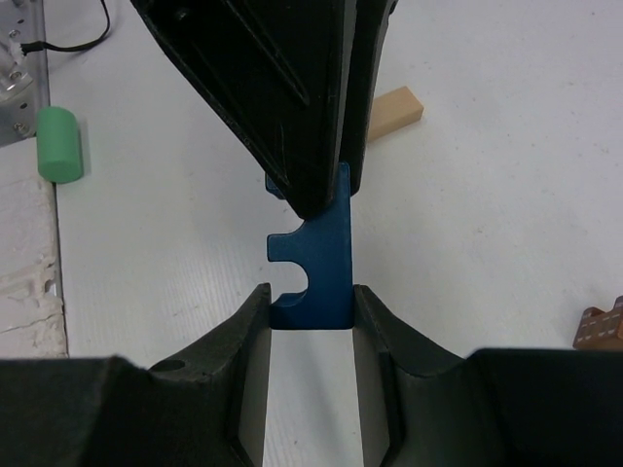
1. Scanning the photo from the right edge inward, does the green block at (59, 153) show up earlier than the brown block at (396, 109)?
1. yes
2. no
2
2. If the gripper pulled the brown block at (396, 109) sideways toward itself, which way would the brown block at (396, 109) slide, left or right, from the camera's view?
1. right
2. left
2
3. Which side of the green block at (59, 153) do I nudge, left or right, so it ends up farther from the middle of the image?
1. right
2. left
1
